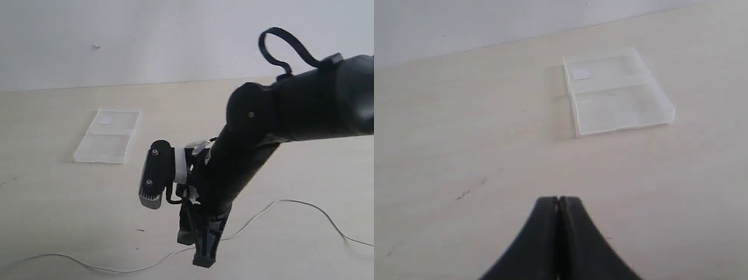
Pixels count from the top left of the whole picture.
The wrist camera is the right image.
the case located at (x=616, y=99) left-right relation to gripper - Right
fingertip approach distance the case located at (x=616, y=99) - 14.2in
